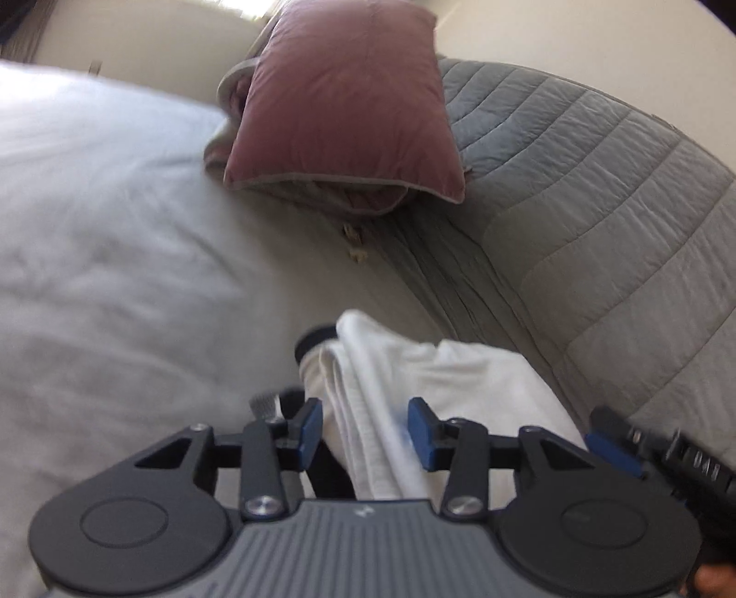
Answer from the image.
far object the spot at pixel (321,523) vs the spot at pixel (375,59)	The spot at pixel (375,59).
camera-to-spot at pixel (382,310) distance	55 centimetres.
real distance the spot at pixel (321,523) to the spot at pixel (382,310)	50 centimetres.
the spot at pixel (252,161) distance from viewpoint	51 centimetres.
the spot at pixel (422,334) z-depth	56 centimetres.
